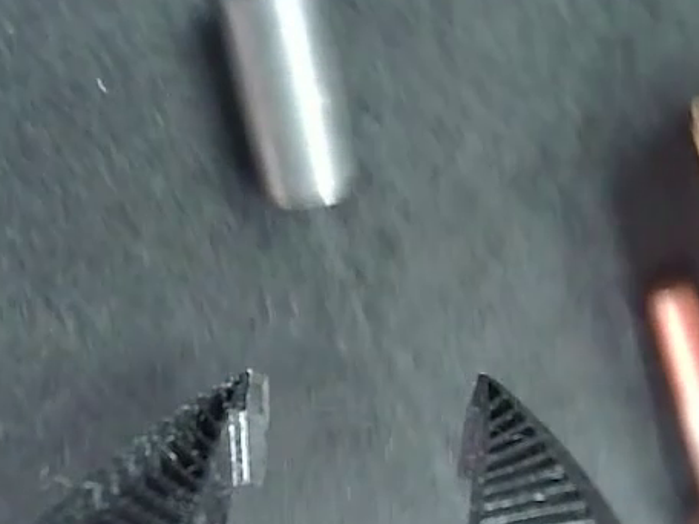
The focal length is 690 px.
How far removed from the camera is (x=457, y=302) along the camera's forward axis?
16.0cm

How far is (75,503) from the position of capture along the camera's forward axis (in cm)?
9.0

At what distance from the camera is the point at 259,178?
0.145 m

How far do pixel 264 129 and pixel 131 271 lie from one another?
44 mm

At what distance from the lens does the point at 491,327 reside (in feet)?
0.533

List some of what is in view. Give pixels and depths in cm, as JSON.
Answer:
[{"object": "sleeve", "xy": [288, 91], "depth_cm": 13.4}]

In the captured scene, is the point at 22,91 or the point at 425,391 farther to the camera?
the point at 425,391

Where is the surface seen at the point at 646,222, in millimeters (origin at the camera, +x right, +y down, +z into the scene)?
(63, -8, 157)

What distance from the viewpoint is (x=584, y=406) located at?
0.171 m

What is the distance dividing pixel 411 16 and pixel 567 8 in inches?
1.17

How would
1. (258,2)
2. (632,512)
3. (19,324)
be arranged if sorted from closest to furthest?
1. (258,2)
2. (19,324)
3. (632,512)

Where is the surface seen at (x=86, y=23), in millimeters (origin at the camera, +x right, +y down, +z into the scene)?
(-51, -46, 133)

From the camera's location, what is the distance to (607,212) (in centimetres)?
15.5

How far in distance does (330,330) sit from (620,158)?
7.1 centimetres

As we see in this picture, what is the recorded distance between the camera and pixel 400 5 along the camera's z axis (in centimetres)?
13.7

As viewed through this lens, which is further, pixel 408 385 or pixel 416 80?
pixel 408 385

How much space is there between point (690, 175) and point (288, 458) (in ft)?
0.360

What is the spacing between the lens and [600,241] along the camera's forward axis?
0.516ft
